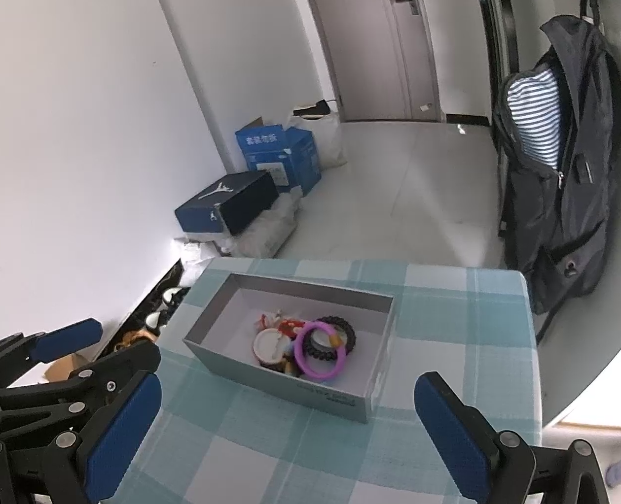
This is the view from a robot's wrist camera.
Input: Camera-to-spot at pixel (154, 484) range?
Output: 203 millimetres
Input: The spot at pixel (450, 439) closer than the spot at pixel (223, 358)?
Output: yep
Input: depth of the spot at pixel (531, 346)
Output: 235 millimetres
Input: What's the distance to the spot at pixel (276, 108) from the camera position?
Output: 1702 millimetres
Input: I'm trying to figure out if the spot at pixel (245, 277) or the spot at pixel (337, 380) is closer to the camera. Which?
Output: the spot at pixel (337, 380)
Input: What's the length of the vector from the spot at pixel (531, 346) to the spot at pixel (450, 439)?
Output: 246 millimetres
